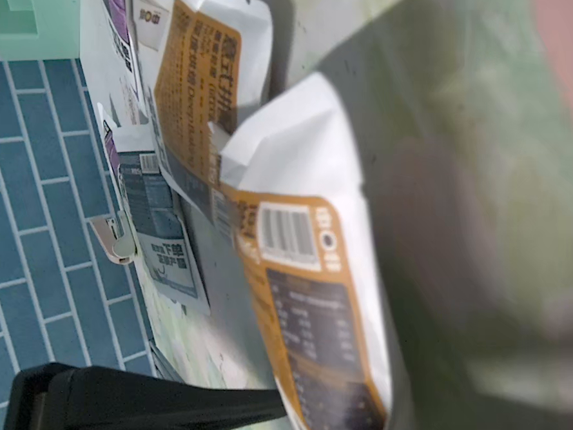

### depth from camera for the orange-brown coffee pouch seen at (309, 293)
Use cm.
around 8.7 cm

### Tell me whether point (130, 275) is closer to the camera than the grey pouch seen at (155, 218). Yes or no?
no

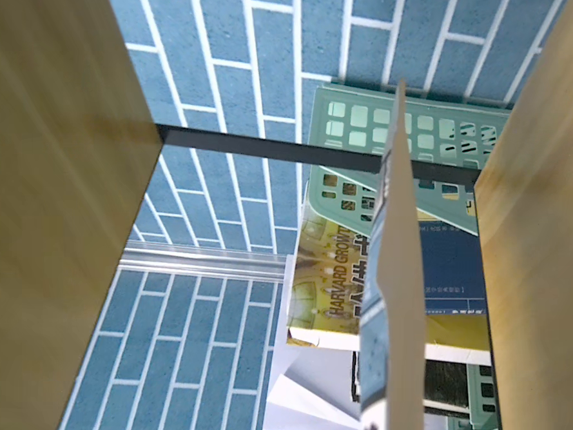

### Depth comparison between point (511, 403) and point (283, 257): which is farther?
point (283, 257)

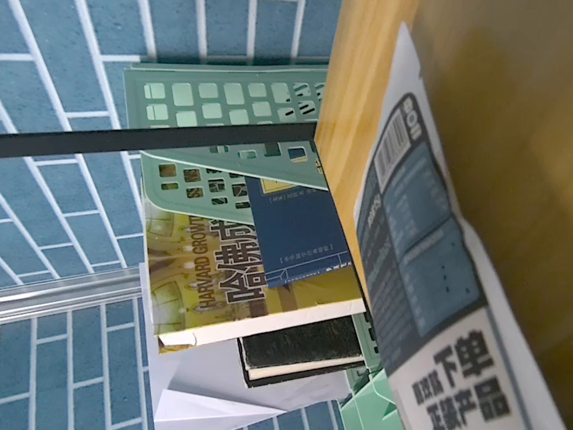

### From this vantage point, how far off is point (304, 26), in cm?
around 40.3 cm

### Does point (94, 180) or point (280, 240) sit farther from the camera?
point (94, 180)

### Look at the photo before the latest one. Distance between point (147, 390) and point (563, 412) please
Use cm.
around 63.8 cm

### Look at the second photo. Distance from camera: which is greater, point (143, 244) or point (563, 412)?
point (143, 244)

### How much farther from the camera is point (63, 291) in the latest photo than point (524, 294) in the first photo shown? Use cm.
60.8 cm

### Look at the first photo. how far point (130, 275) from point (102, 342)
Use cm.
around 10.5 cm

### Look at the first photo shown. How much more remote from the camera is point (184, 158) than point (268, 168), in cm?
around 9.0 cm

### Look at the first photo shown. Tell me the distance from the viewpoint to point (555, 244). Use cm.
around 6.2 cm

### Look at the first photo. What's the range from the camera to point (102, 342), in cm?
around 76.8 cm

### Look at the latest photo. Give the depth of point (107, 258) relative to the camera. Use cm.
around 66.6 cm

